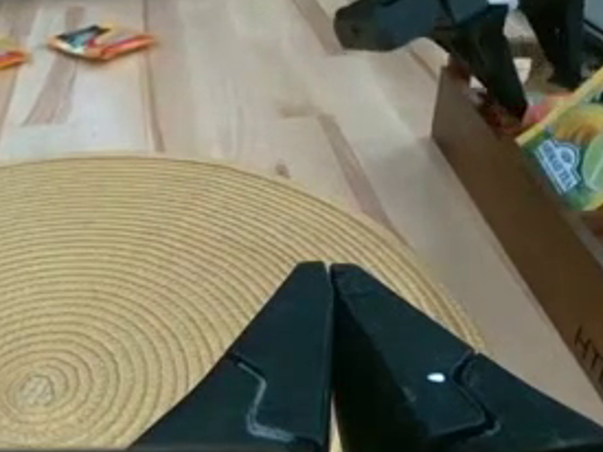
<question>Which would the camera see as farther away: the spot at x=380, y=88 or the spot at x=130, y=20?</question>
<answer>The spot at x=130, y=20</answer>
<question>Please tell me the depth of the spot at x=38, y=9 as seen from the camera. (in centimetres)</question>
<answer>Around 64.6cm</answer>
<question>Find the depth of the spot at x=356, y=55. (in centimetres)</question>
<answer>Around 57.1cm</answer>
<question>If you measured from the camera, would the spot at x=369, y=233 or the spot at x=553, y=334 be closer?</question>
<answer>The spot at x=553, y=334</answer>
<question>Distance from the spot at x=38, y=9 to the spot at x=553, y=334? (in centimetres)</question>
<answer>Around 54.5cm</answer>
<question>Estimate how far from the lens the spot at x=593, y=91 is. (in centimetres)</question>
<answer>Around 34.1cm</answer>
